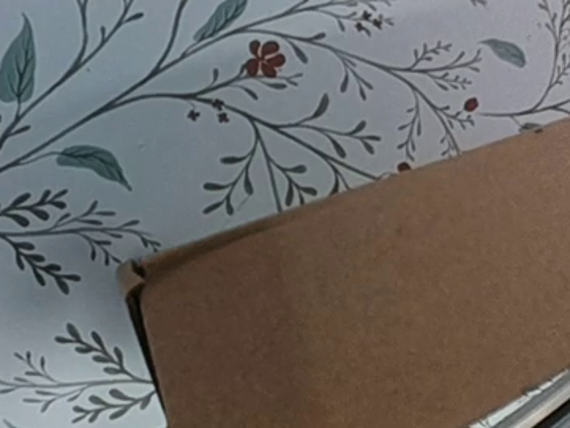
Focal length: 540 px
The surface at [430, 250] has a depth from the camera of 93 mm.
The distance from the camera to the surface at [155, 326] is 87 mm.
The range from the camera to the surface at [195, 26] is 183 mm.
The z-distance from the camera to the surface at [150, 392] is 180 mm.
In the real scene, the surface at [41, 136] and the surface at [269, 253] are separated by 112 mm, point to point.
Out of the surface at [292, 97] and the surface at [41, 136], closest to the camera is the surface at [41, 136].
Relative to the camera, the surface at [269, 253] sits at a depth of 96 mm.
